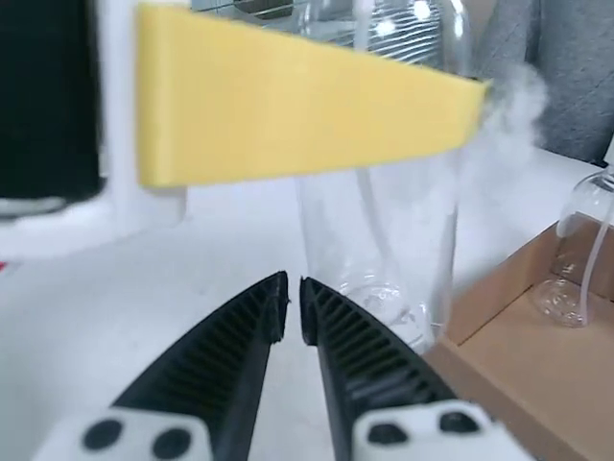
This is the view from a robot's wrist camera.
Pixel x=124, y=419: more than 0.031 m from the lens or not? True or false?
Answer:
true
Pixel x=449, y=414: more than 0.03 m from the lens or not? True or false?
Answer:
true
Pixel x=474, y=263: more than 0.4 m from the lens or not? True or false?
Answer:
false
